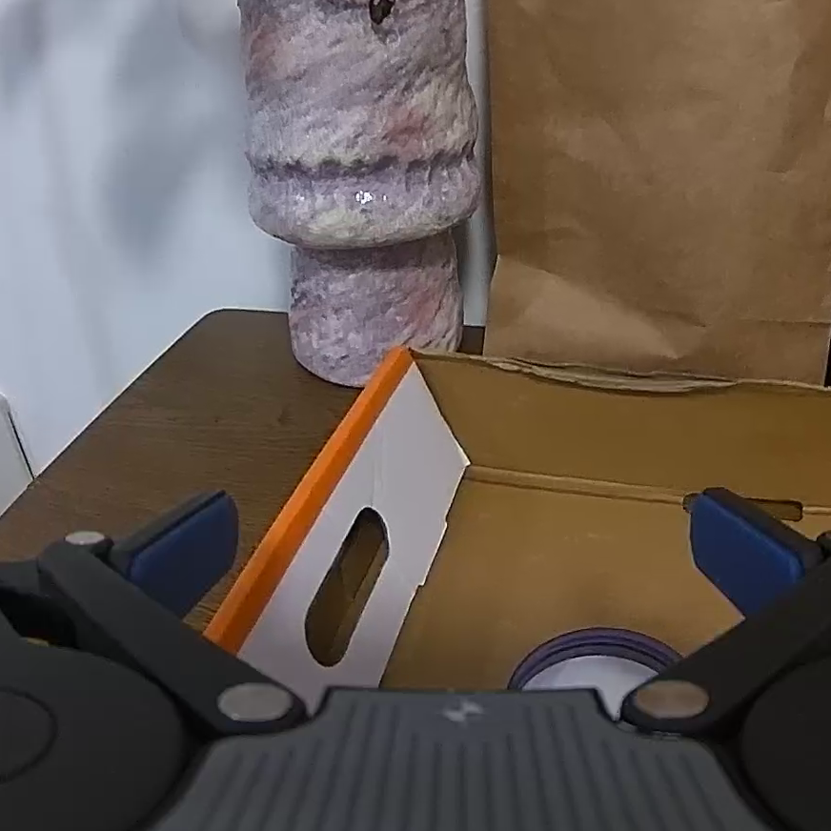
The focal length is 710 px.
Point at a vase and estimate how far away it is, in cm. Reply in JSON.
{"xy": [361, 103], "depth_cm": 33.3}
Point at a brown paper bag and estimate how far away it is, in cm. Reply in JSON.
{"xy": [668, 68], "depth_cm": 35.3}
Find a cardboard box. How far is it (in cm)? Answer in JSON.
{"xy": [519, 494], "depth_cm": 32.8}
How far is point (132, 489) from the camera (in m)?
0.334
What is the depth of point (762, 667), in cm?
6.3
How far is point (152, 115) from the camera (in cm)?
49.9
